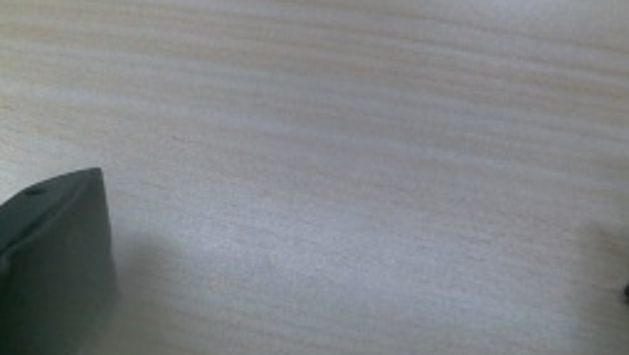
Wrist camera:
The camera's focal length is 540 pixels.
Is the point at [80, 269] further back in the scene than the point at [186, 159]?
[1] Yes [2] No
2
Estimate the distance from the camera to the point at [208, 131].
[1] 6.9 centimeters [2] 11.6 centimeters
2
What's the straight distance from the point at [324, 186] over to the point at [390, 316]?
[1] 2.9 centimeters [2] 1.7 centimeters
1
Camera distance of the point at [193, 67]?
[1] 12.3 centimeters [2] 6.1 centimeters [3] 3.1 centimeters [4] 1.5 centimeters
1
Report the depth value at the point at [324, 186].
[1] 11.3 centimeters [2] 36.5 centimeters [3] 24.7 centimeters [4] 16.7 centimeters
1
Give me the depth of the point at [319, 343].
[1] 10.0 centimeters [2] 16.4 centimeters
1
